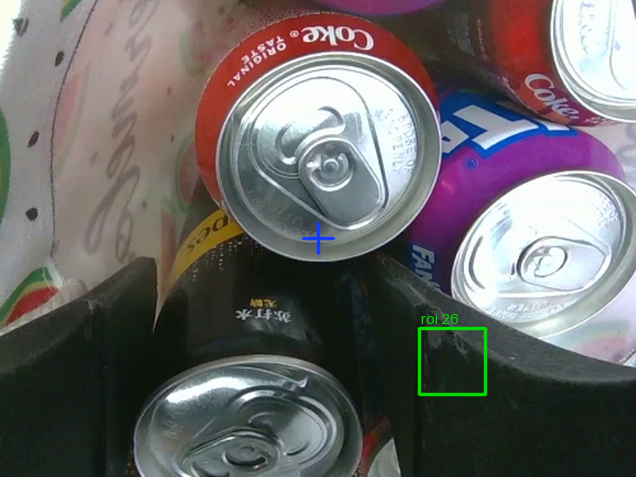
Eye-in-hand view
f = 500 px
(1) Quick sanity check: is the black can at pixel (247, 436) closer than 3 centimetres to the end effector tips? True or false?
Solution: False
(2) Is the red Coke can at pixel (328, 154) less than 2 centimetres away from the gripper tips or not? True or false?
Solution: False
